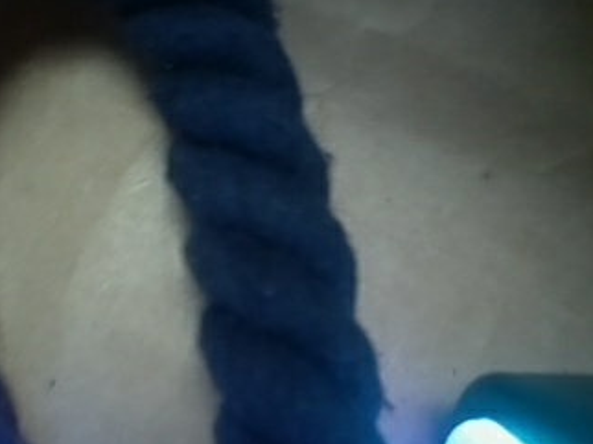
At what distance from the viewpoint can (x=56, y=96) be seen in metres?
0.07

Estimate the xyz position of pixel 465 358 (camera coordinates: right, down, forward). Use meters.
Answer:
(0.019, 0.015, 0.073)

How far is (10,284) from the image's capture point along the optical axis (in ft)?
0.22

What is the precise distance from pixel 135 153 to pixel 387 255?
3.3 centimetres

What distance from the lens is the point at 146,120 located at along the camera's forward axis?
7.6cm

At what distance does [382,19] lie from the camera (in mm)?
77

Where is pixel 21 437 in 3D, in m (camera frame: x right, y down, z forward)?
(-0.030, 0.024, 0.062)

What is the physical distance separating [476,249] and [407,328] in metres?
0.01

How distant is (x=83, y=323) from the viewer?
68 mm

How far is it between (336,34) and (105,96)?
0.03 meters

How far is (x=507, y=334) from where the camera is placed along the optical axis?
74mm

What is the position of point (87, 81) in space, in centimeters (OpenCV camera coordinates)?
(-2.7, -1.8, 7.6)

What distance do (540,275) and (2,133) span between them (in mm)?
68

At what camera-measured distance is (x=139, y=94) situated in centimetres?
7.7

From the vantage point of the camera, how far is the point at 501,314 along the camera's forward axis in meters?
0.07

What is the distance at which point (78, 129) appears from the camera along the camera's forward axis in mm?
74
